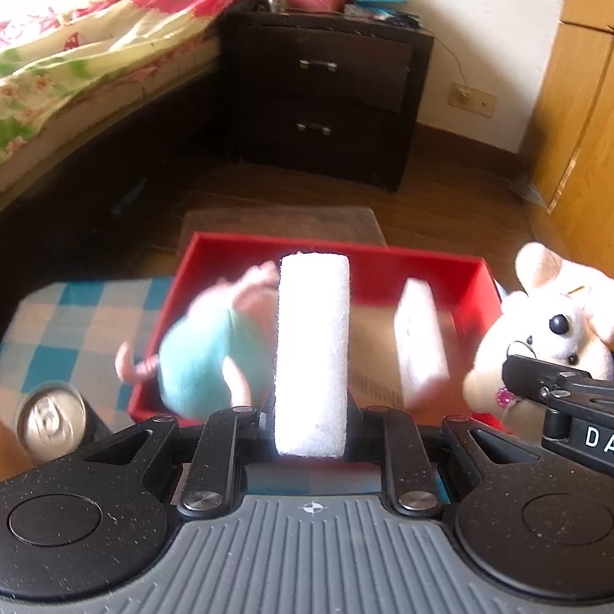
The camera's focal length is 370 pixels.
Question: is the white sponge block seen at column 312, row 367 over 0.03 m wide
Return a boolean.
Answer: false

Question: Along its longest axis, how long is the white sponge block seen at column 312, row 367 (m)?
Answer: 0.054 m

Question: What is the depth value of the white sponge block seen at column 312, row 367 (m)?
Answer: 0.092 m

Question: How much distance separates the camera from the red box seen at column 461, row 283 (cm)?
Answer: 34.5 cm

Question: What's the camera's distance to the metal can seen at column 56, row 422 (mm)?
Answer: 168 mm

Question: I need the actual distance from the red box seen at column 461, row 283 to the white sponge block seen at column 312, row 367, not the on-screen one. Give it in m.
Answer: 0.296 m

